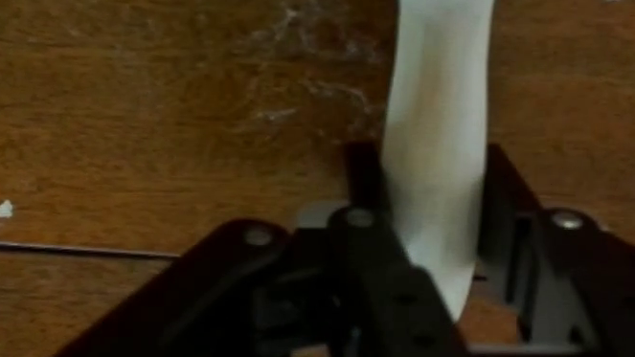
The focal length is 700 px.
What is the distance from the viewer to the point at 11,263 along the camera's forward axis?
186 millimetres

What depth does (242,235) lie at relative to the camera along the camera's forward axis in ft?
0.39

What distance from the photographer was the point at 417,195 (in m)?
0.15

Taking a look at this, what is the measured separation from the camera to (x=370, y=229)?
12.6 cm

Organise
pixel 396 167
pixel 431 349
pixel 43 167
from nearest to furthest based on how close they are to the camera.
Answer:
pixel 431 349, pixel 396 167, pixel 43 167

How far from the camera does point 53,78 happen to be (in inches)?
6.65

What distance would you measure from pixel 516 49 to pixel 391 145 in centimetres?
4.7

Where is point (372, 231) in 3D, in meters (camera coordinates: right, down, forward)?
(0.009, 0.009, 0.125)

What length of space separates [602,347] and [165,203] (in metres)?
0.12

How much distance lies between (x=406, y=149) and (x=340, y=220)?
0.03 meters

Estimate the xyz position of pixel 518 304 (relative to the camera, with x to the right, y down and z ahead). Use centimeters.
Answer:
(4.0, 2.5, 14.5)

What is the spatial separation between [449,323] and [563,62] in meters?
0.11

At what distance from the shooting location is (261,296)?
4.65 inches

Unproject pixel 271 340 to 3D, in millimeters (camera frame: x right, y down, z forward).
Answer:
(-8, 28, 123)

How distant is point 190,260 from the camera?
0.11m

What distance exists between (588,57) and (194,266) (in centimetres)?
11.9

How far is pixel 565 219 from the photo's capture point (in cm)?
13.1

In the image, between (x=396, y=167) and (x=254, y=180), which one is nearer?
(x=396, y=167)

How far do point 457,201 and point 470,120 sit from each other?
18 mm

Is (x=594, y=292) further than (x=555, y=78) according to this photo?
No

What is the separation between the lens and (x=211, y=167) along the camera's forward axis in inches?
7.13

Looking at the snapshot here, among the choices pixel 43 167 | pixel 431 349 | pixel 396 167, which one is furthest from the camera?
pixel 43 167

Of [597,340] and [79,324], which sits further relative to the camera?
[79,324]
